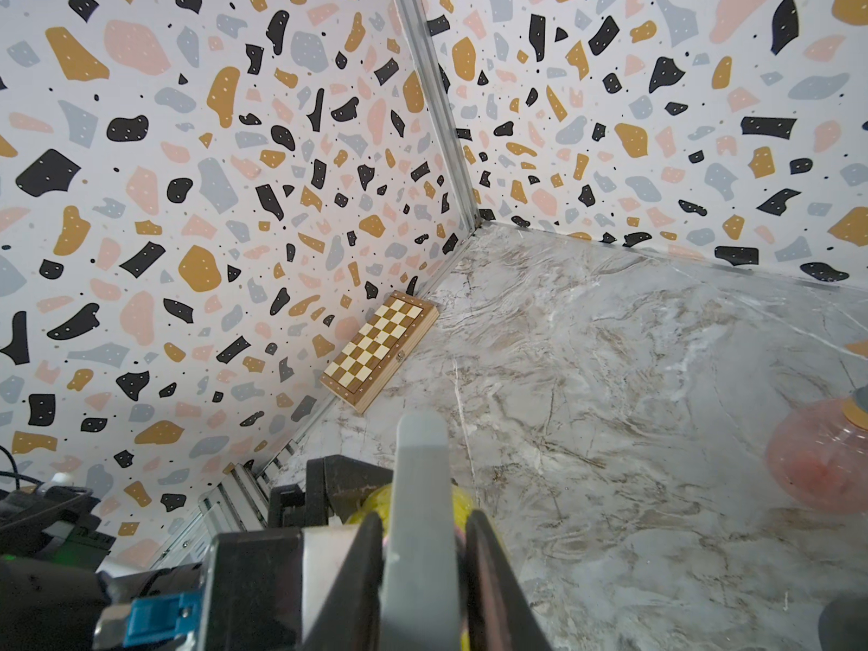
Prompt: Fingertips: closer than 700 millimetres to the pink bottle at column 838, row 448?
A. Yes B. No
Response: A. Yes

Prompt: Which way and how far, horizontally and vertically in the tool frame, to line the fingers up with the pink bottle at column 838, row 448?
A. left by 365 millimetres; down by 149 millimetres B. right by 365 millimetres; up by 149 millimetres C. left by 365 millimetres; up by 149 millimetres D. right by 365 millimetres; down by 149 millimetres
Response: D. right by 365 millimetres; down by 149 millimetres

